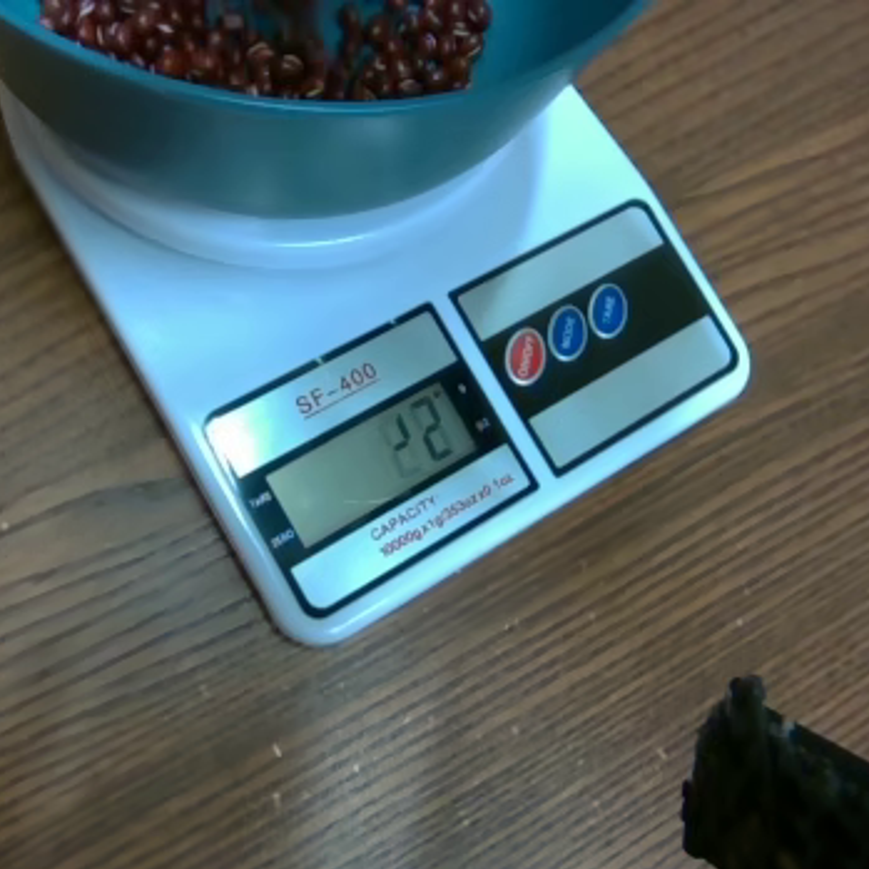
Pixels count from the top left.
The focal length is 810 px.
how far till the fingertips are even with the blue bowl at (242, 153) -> 8.1 cm
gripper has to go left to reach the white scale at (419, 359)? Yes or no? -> no
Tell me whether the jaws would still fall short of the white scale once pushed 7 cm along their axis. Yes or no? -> yes
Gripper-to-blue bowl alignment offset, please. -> left: 1.4 cm, up: 5.6 cm
